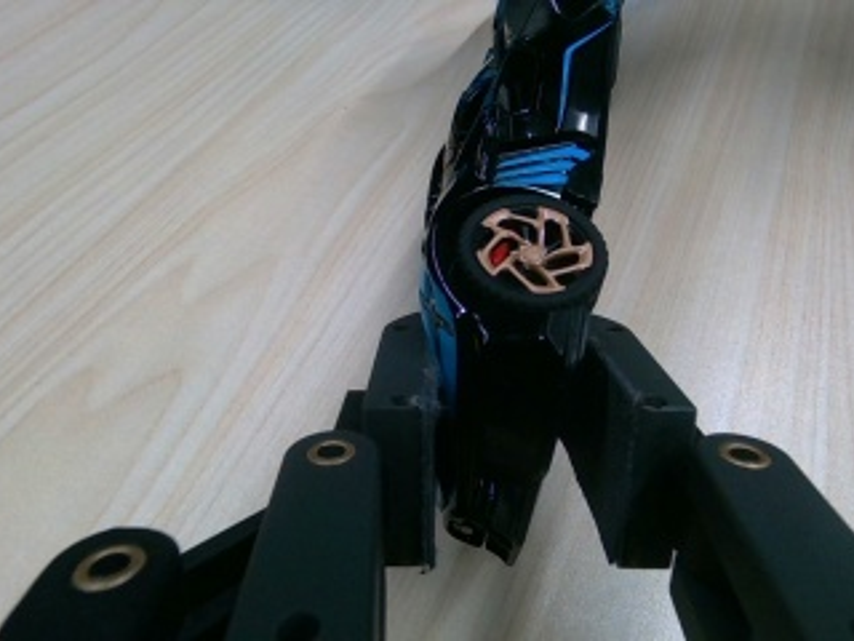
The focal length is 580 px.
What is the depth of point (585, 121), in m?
0.087
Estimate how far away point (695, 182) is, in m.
0.185
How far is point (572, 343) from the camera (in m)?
0.075
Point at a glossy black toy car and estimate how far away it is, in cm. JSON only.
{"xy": [516, 252], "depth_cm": 7.4}
